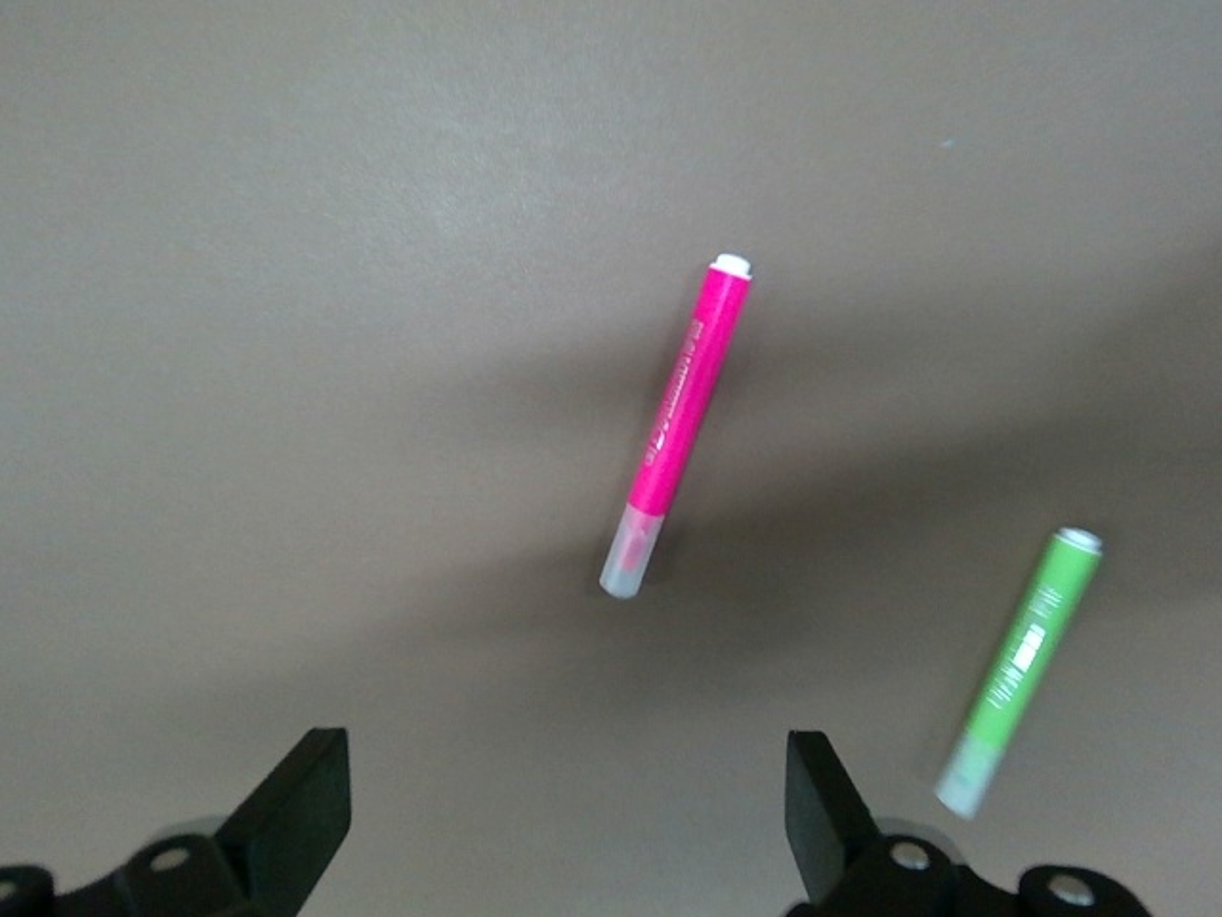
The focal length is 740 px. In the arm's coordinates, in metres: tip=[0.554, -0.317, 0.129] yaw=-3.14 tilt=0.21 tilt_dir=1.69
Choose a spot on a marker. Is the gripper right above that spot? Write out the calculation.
Marker: pixel (728, 281)
Spot straight below the gripper: (580, 530)
Error right in the picture ≈ 0.054 m
Error up in the picture ≈ 0.093 m
Picture right, in the arm's axes = (cos(yaw), sin(yaw)) = (cos(-3.14), sin(-3.14)) = (-1.000, -0.002)
Picture up, in the arm's axes = (-sin(yaw), cos(yaw)) = (0.002, -1.000)
Move = error right * picture right + error up * picture up = 0.054 * (-1.000, -0.002) + 0.093 * (0.002, -1.000) = (-0.054, -0.093) m
New position = tip + move = (0.554, -0.317) + (-0.054, -0.093) = (0.500, -0.410) m
Length of the move = sqrt((-0.054)^2 + (-0.093)^2) = 0.108 m
Lined up (within 0.02 m)? 0.108 >= 0.02, so no
